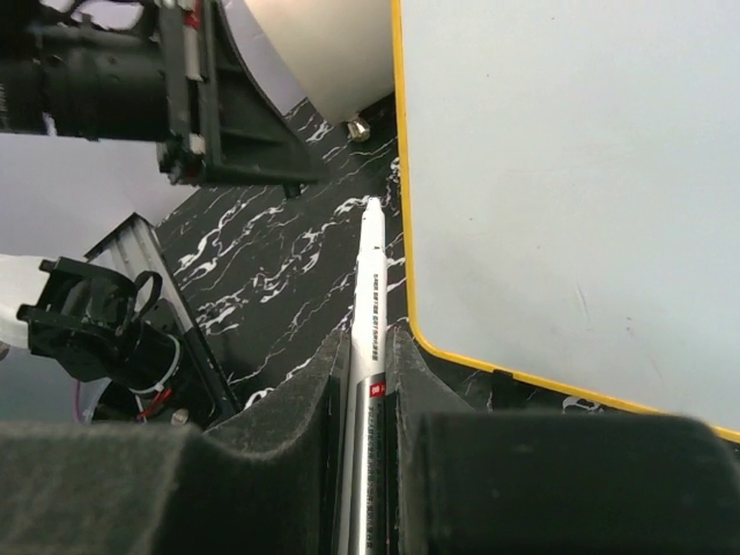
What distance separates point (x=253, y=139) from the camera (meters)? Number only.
0.305

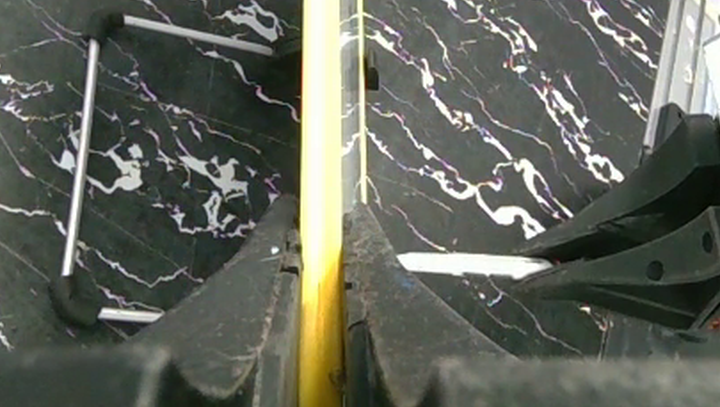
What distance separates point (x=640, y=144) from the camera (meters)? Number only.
0.643

